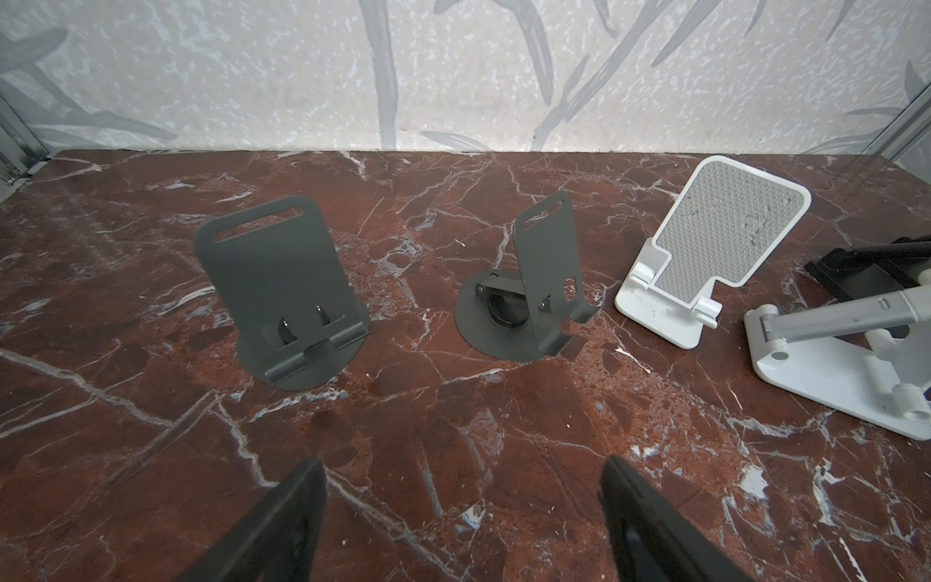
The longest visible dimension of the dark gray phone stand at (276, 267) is 0.11 meters.
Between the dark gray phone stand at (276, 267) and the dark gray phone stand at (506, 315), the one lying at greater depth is the dark gray phone stand at (506, 315).
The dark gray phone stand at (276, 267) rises 0.10 meters from the table.
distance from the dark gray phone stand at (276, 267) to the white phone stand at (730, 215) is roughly 0.28 meters
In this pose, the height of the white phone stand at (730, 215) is 0.11 meters.
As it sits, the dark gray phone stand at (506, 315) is 0.09 meters tall.
